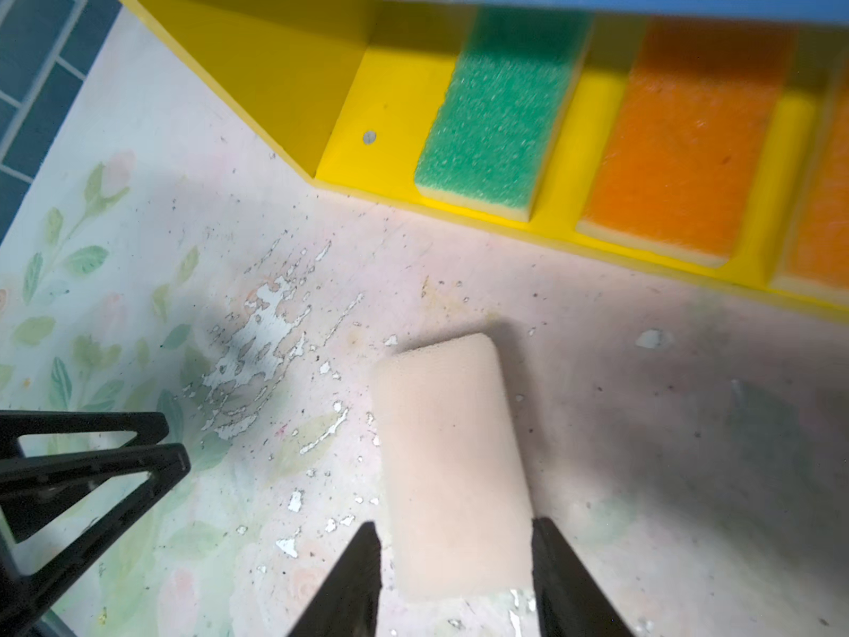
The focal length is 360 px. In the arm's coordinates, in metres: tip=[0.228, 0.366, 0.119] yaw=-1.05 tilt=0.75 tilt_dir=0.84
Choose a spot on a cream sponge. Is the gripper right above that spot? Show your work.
Cream sponge: pixel (451, 453)
Where the gripper would land: (496, 487)
Offset right in the image ≈ -0.022 m
Offset up in the image ≈ 0.015 m
Image right, in the arm's axes = (cos(yaw), sin(yaw)) = (cos(-1.05), sin(-1.05)) = (0.498, -0.867)
Image up, in the arm's axes = (-sin(yaw), cos(yaw)) = (0.867, 0.498)
Move = offset right · image right + offset up · image up = -0.022 · (0.498, -0.867) + 0.015 · (0.867, 0.498) = (0.002, 0.027) m
Target = tip + move = (0.228, 0.366) + (0.002, 0.027) = (0.230, 0.393) m
Length of the move = √(0.002² + 0.027²) = 0.027 m
Lined up (within 0.02 m)? 0.027 ≥ 0.02, so no
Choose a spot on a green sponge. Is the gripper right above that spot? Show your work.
Green sponge: pixel (496, 127)
Where the gripper would land: (496, 487)
Offset right in the image ≈ 0.008 m
Offset up in the image ≈ 0.180 m
Image right, in the arm's axes = (cos(yaw), sin(yaw)) = (cos(-1.05), sin(-1.05)) = (0.498, -0.867)
Image up, in the arm's axes = (-sin(yaw), cos(yaw)) = (0.867, 0.498)
Move = offset right · image right + offset up · image up = 0.008 · (0.498, -0.867) + 0.180 · (0.867, 0.498) = (0.160, 0.083) m
Target = tip + move = (0.228, 0.366) + (0.160, 0.083) = (0.388, 0.449) m
Length of the move = √(0.160² + 0.083²) = 0.180 m
Lined up (within 0.02 m)? 0.180 ≥ 0.02, so no
